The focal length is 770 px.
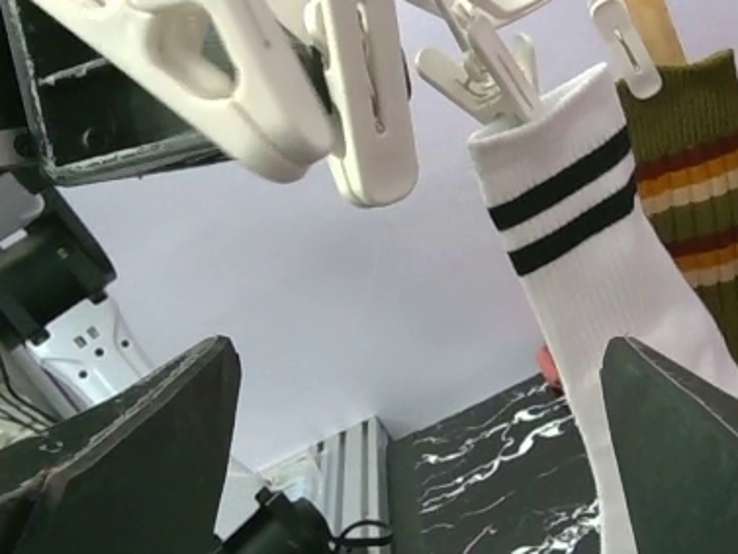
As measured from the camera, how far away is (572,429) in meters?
0.701

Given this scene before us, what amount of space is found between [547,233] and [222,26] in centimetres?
14.8

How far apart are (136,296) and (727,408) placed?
2.694ft

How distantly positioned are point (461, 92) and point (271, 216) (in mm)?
600

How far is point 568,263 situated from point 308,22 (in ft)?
0.479

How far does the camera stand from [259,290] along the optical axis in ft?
2.812

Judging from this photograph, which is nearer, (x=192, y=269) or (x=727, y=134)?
(x=727, y=134)

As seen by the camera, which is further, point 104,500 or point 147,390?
point 147,390

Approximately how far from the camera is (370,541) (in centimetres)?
69.0

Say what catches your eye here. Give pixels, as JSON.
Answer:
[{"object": "white clip", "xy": [210, 38]}]

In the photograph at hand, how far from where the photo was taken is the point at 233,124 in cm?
13.6

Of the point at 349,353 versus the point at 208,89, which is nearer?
the point at 208,89

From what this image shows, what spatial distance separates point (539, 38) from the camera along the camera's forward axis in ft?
2.469

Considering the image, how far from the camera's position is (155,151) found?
17.1cm

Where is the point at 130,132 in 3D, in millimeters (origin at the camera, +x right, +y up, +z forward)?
(-55, 34, 180)

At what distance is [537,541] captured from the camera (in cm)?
60.7

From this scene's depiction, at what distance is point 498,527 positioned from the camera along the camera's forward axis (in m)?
0.647

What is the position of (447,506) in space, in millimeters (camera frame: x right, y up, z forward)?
(73, -209, 706)
